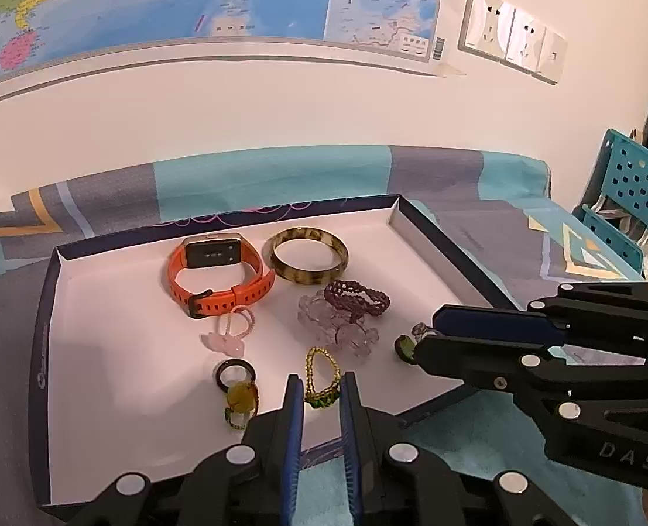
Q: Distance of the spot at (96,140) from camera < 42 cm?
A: yes
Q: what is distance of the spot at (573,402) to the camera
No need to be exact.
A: approx. 8 cm
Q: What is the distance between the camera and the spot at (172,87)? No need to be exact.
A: approx. 27 cm
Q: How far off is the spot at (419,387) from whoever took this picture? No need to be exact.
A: approx. 20 cm
